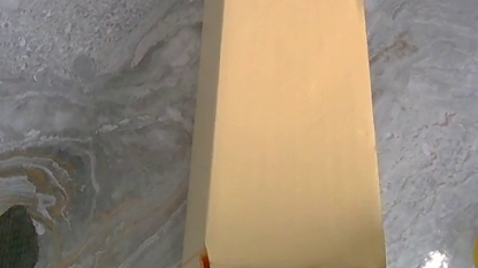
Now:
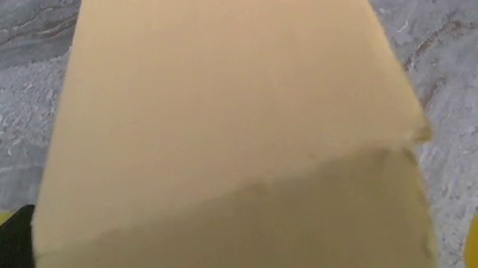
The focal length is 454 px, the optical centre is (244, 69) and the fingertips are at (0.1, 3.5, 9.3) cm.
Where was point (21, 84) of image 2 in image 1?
[40, 10]
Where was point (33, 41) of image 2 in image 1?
out of view
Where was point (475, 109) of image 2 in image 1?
[394, 120]
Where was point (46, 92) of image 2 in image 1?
[65, 25]
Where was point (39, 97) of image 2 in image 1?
[58, 28]
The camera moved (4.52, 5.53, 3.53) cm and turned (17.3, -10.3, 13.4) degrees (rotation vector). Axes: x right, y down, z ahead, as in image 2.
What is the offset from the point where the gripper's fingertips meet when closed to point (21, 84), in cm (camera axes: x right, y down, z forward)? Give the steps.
Match in image 1: (40, 10)
Lens distortion: small
Corrected for the turn = (40, 10) rotated by (-17.3, 10.3, -13.4) degrees = (137, 185)
Disparity in x = 137 − 21 = 116 px
Pixels from centre = 137 − 244 = -107 px
Depth = (focal length × move right − pixels from centre × move ahead) ÷ disparity = (454 × 4.52 − (-107) × 3.53) ÷ 116 = (2052.08 − (-377.71)) ÷ 116 = 2429.79 ÷ 116 = 20.9 cm
Right of the camera = (x − centre x) × depth ÷ focal length = (21 − 244) × 20.9 ÷ 454 = -10.3 cm
Down from the camera = (y − centre y) × depth ÷ focal length = (84 − 69) × 20.9 ÷ 454 = 0.7 cm
Offset = (right, down, depth) − fingertips = (-10.3, 0.7, 20.9) − (0.1, 3.5, 9.3) = (-10.4, -2.8, 11.6) cm
Between the fingers? no
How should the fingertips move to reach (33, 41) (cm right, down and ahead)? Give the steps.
Match in image 1: out of view, so can't triangulate
Depth ≈ 23.0 cm
Right of the camera = (x − centre x) × depth ÷ focal length = (33 − 244) × 23.0 ÷ 454 = -10.7 cm
Down from the camera = (y − centre y) × depth ÷ focal length = (41 − 69) × 23.0 ÷ 454 = -1.4 cm
Offset = (right, down, depth) − fingertips = (-10.7, -1.4, 23.0) − (0.1, 3.5, 9.3) = (-10.8, -4.9, 13.7) cm
Between the fingers? no
